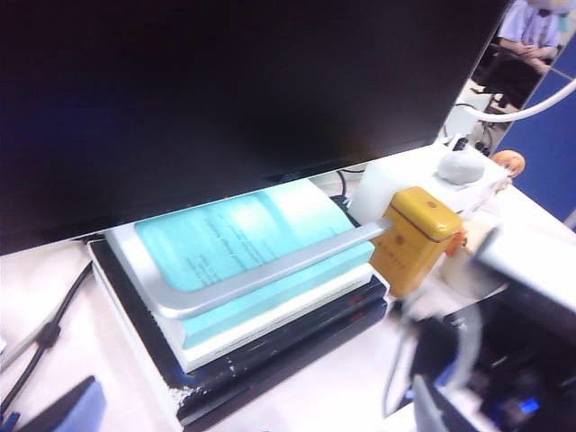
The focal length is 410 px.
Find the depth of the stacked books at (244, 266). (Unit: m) 0.412 metres
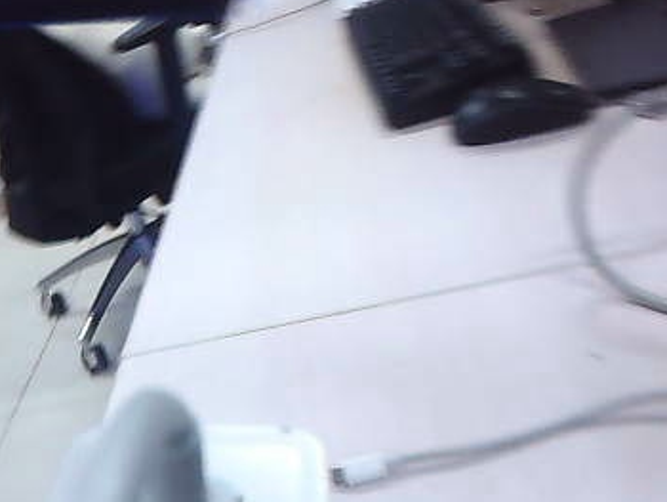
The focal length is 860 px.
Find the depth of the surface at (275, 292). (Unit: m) 0.595 metres
